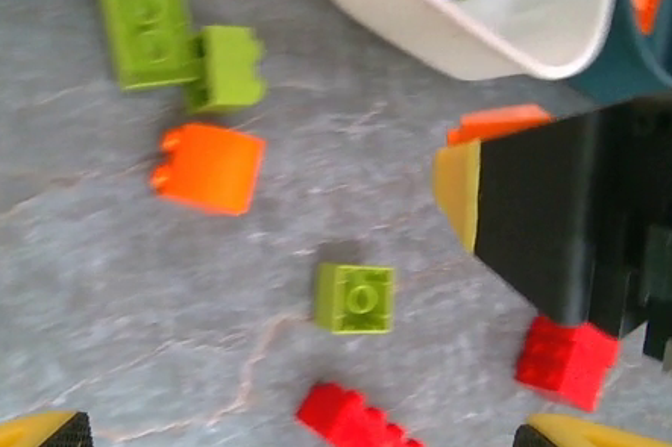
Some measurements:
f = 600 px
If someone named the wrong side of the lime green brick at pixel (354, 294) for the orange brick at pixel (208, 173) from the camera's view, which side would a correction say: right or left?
Left.
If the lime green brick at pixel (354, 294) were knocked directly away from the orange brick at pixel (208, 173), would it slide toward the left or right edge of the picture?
Right.
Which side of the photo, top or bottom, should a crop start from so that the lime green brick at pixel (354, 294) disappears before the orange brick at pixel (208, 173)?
Bottom.
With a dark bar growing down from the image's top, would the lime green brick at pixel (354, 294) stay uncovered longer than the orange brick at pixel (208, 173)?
Yes.
